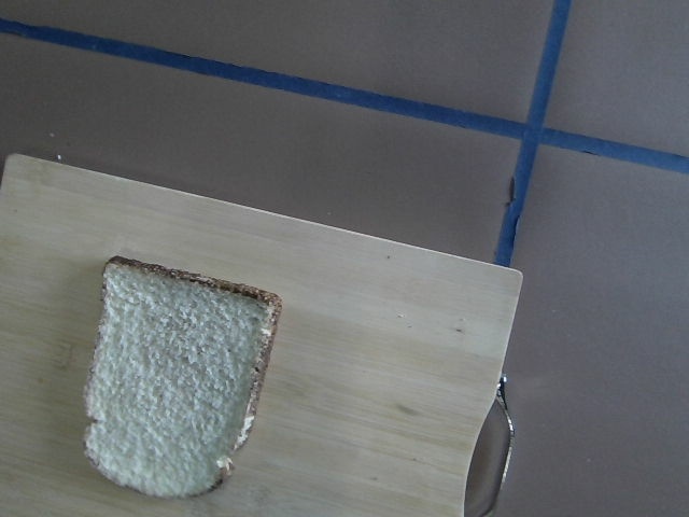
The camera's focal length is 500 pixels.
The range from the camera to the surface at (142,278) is 32 cm.
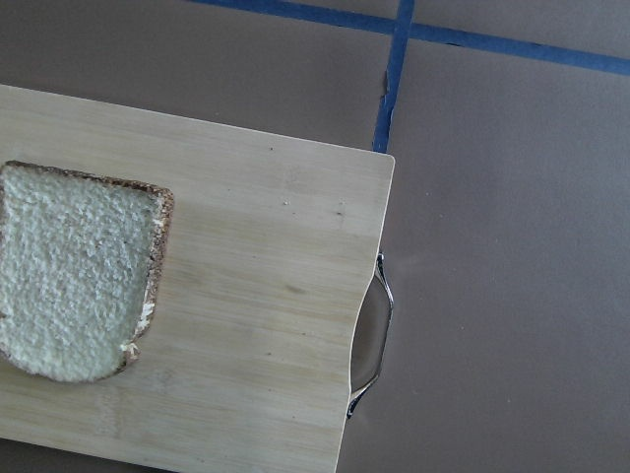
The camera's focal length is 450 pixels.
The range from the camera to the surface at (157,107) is 32 cm.
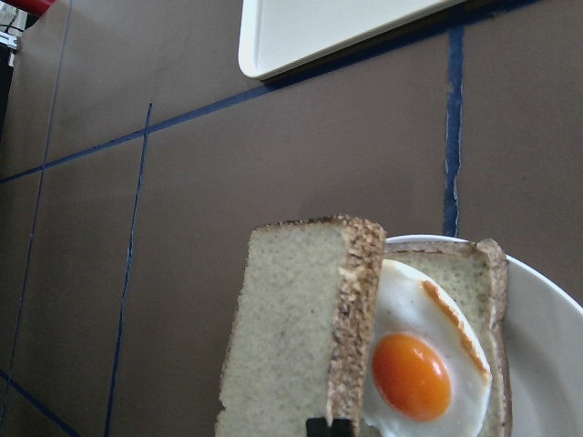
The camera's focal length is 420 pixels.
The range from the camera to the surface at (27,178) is 89 cm.
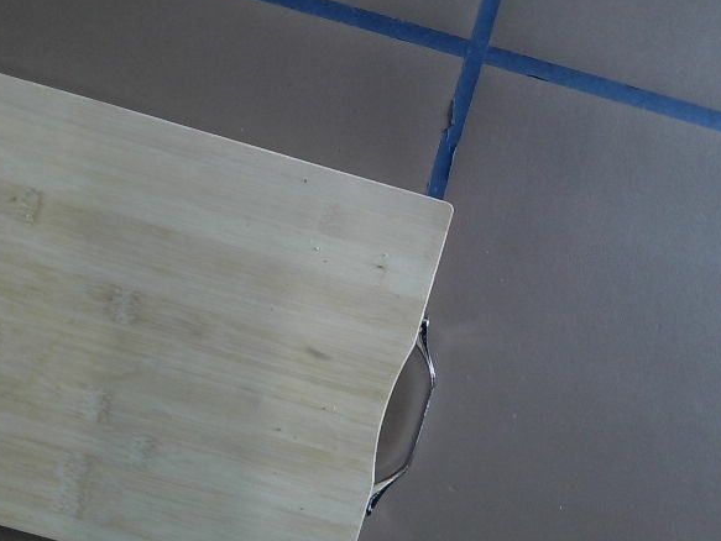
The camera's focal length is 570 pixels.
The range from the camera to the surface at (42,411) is 32 cm.
